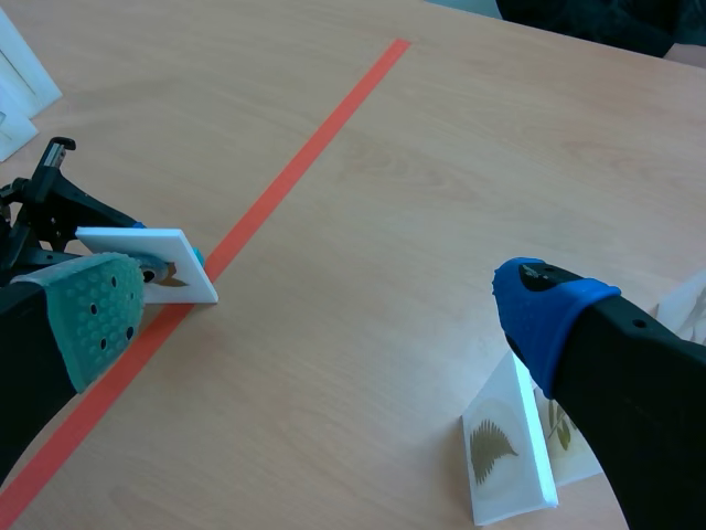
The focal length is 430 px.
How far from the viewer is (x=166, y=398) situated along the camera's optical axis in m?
0.303

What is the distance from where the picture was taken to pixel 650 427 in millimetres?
69

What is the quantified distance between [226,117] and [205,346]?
260mm

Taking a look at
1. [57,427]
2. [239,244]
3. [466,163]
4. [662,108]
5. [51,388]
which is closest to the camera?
[51,388]

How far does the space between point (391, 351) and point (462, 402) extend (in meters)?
0.061

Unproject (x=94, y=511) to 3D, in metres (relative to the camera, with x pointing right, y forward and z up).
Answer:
(-0.166, 0.266, -0.155)

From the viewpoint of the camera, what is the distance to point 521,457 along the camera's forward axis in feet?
0.598

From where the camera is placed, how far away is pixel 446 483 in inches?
10.67

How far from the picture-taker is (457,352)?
1.039ft

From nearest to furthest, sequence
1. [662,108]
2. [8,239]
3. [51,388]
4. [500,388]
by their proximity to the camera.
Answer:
[51,388], [500,388], [8,239], [662,108]

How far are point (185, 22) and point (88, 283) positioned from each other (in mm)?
602

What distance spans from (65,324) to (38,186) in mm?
228

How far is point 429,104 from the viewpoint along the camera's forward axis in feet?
1.531

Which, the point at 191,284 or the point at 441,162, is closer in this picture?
the point at 191,284

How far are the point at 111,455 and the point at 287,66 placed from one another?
0.432m

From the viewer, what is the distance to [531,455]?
0.173m

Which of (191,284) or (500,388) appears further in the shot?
(191,284)

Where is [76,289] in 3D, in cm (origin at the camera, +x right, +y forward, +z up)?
(-5.8, 8.7, -0.5)

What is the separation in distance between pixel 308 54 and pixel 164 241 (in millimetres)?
355

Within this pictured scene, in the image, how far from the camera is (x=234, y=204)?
1.298 feet

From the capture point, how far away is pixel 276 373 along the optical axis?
0.311 metres

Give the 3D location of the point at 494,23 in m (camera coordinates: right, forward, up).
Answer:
(0.173, 0.547, 0.306)

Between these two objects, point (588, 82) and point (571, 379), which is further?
point (588, 82)
